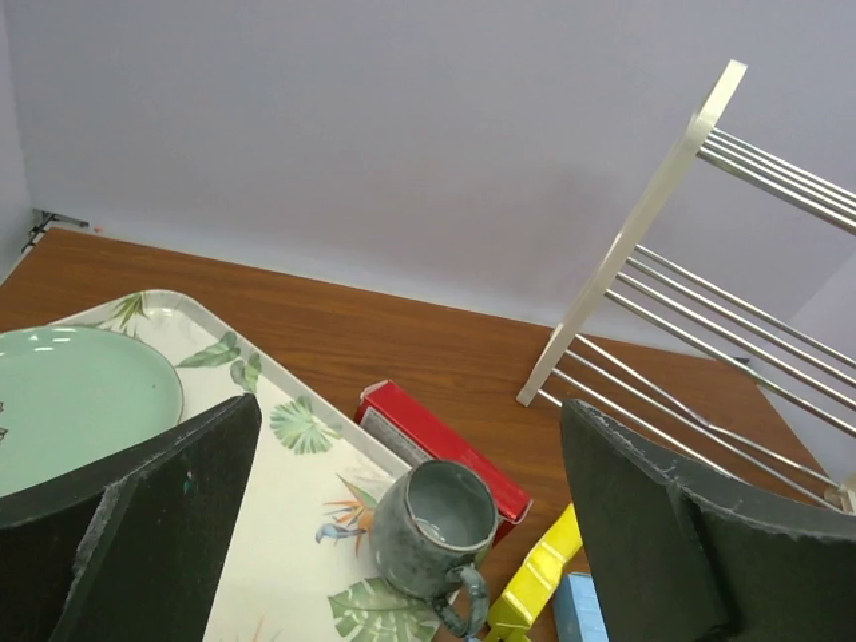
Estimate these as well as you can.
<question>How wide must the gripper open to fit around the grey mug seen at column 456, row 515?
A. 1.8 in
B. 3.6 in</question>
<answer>B</answer>
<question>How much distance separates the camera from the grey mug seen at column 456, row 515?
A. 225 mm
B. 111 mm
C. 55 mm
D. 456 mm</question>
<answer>D</answer>
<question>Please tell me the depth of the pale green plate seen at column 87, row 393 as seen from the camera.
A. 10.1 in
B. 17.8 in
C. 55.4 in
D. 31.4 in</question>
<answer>B</answer>
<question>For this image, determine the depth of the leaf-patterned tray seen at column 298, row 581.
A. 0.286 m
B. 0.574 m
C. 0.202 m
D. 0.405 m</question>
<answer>D</answer>
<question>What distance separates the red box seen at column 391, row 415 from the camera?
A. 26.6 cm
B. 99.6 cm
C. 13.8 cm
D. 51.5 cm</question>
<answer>D</answer>
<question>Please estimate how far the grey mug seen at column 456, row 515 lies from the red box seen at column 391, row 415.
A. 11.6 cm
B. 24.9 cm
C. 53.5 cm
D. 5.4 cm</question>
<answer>A</answer>
